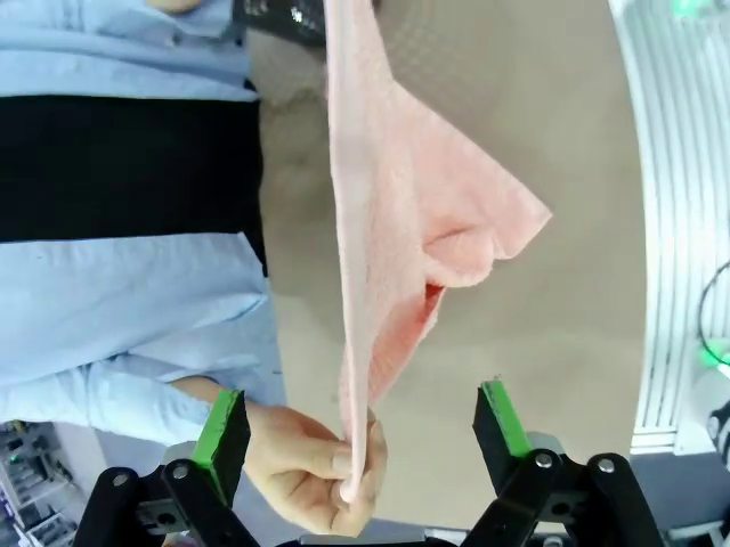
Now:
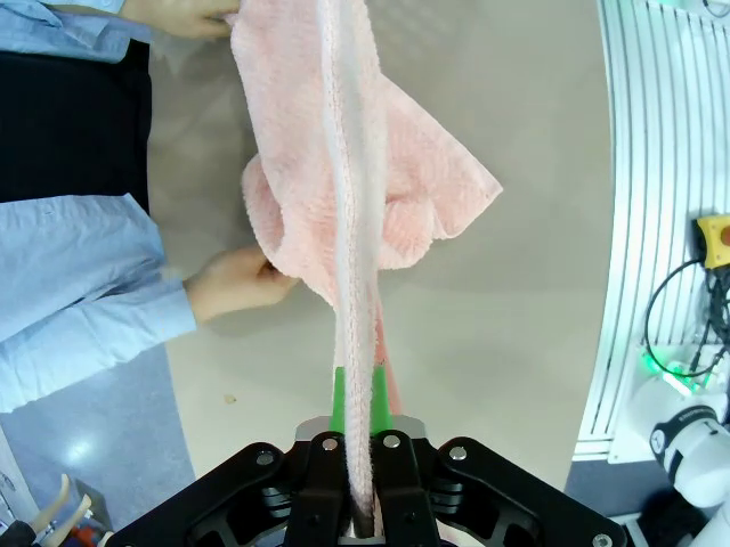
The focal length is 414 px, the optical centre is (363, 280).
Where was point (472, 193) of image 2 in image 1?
[526, 219]
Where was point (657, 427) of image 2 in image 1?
[712, 415]
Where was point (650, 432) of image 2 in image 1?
[706, 420]
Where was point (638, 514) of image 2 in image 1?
[720, 522]
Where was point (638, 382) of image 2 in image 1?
[696, 375]
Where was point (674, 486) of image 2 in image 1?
[726, 466]
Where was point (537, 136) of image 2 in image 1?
[577, 163]
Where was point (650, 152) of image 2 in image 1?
[687, 160]
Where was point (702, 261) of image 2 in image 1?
out of view
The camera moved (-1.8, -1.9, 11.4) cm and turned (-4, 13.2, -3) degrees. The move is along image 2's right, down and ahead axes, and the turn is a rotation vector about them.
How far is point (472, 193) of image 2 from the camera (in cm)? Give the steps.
Same point in image 1: (526, 219)
Lens distortion: too large to triangulate
Estimated depth ~ 44.5 cm
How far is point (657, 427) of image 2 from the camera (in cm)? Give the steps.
Same point in image 1: (712, 415)
Lens distortion: too large to triangulate
Estimated depth ~ 50.4 cm
